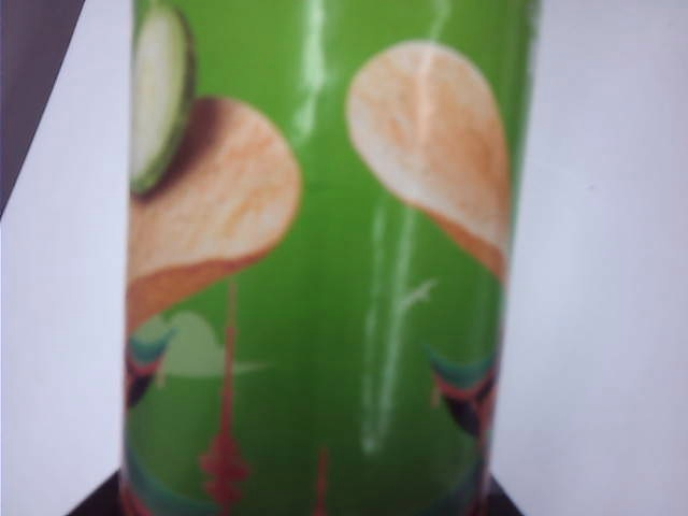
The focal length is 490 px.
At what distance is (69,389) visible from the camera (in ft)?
0.936

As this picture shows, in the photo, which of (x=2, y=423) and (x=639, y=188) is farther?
(x=2, y=423)

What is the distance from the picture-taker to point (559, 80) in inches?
10.11

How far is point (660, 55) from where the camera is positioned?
24.8cm

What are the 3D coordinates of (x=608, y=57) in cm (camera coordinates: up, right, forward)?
(10.4, 13.2, 25.3)

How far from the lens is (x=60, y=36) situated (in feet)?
2.210

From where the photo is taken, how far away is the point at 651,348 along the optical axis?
0.230 metres

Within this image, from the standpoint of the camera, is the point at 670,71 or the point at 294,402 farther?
the point at 670,71

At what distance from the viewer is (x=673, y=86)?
0.804 ft

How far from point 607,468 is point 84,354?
11.19 inches

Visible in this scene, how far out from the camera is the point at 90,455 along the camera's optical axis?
277 mm

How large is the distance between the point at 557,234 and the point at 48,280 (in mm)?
294

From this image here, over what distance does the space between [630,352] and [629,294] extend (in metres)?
0.027

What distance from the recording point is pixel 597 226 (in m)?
0.243

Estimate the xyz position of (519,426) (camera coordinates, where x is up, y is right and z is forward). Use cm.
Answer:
(-8.0, 8.0, 23.5)

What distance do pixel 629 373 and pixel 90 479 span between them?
28.9 cm

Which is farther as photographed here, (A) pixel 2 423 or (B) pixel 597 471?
(A) pixel 2 423
